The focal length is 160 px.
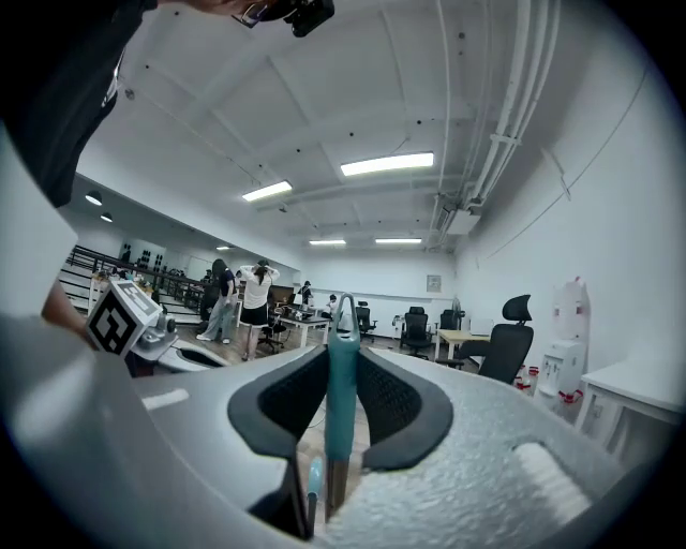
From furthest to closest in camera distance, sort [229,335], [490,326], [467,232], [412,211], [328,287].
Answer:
[328,287]
[412,211]
[467,232]
[229,335]
[490,326]

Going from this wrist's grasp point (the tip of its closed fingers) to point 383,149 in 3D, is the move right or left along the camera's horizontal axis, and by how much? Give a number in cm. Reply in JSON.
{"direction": "right", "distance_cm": 62.7}

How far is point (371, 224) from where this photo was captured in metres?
4.433

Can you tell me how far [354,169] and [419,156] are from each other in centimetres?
81.7

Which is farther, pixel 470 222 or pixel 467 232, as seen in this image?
pixel 467 232

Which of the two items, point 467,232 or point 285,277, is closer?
point 467,232

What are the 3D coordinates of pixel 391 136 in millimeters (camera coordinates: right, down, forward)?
(707, -2014, 1967)

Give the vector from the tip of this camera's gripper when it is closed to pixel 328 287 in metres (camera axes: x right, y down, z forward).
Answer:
(-0.592, 0.605, 5.691)

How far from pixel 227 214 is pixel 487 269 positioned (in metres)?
5.780

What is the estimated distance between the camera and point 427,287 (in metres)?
4.628

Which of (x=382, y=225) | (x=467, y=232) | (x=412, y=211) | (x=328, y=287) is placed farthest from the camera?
(x=328, y=287)

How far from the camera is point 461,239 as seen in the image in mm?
3778

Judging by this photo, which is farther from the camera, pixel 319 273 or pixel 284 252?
pixel 319 273

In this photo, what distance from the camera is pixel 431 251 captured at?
4.788 metres

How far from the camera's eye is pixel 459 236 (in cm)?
383.0

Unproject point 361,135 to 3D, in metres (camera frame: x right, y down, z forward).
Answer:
(0.257, -2.060, 2.036)

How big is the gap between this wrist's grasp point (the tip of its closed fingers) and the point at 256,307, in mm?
2387

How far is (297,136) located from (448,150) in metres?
2.418

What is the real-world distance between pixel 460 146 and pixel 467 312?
337.2cm

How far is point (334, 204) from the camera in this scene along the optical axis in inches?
147.44

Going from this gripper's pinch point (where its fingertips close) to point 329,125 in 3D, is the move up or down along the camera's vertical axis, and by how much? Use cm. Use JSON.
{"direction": "up", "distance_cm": 220.5}

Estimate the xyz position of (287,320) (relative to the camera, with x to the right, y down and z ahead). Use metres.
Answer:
(-0.861, 0.757, 2.283)

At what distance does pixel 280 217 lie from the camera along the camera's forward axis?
4.603 meters

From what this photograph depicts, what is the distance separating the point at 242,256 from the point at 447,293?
24.611 feet

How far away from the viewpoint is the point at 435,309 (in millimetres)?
4411

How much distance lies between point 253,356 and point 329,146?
11.423 ft

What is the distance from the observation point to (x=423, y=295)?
4615 millimetres
